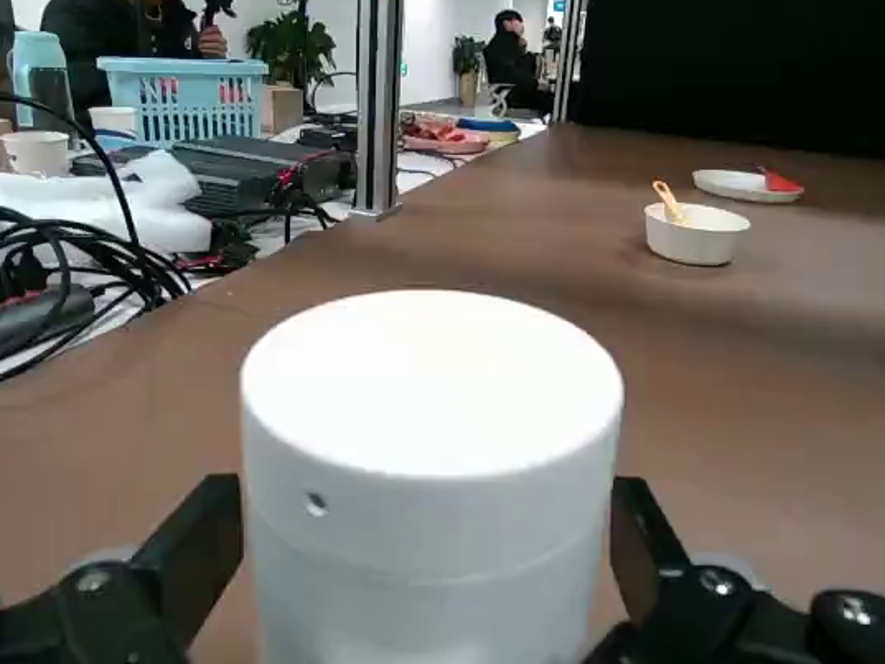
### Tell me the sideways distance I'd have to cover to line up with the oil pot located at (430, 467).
0.5 centimeters to the right

